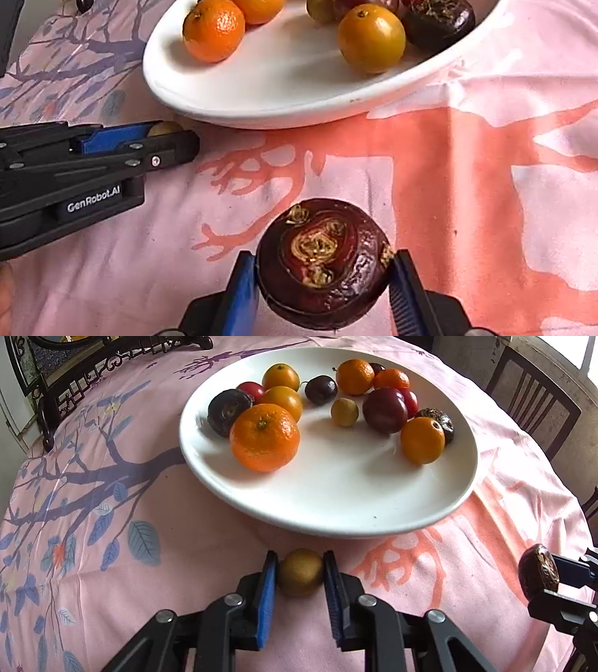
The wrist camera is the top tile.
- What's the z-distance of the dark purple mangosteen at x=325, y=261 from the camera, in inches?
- 4.4 in
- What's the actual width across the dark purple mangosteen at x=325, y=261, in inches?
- 1.5 in
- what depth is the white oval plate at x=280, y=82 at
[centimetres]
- 24.0 cm
